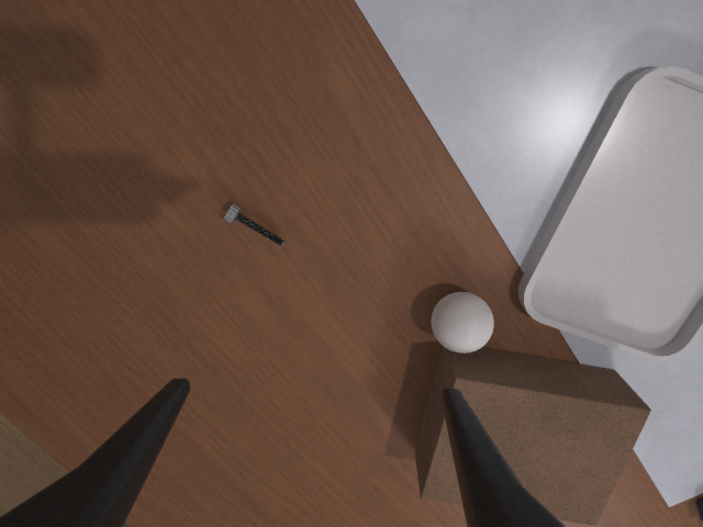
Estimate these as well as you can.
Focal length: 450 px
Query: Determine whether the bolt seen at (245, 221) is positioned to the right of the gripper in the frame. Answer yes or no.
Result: no
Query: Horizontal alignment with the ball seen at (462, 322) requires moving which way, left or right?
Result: right
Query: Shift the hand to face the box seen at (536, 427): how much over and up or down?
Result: 17.2 centimetres right and 22.1 centimetres down
